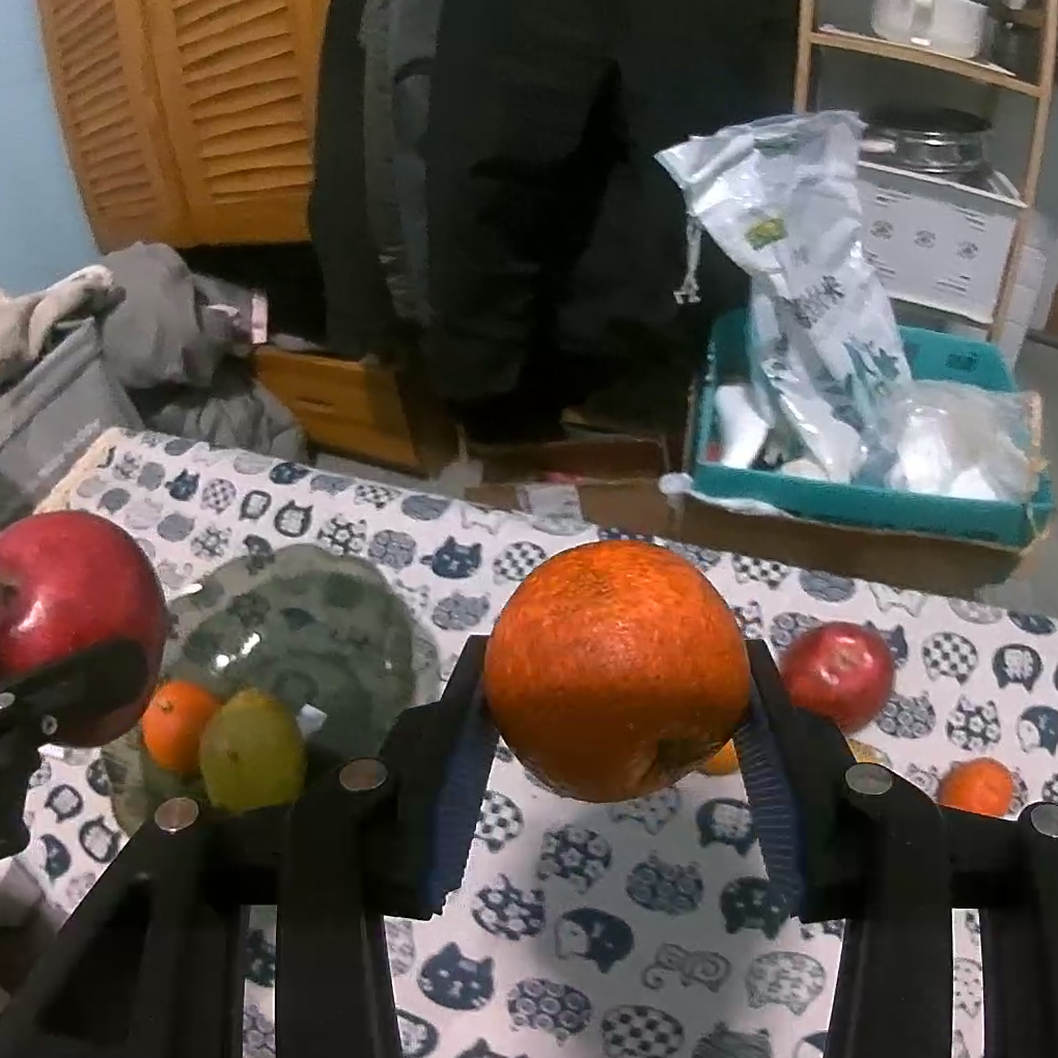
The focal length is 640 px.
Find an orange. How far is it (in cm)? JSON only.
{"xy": [615, 657], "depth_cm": 9.1}
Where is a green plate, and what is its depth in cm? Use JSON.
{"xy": [298, 623], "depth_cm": 42.7}
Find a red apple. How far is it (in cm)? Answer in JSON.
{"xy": [839, 666], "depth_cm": 32.8}
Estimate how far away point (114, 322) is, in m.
0.682
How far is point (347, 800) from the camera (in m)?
0.069
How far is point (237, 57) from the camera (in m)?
0.577
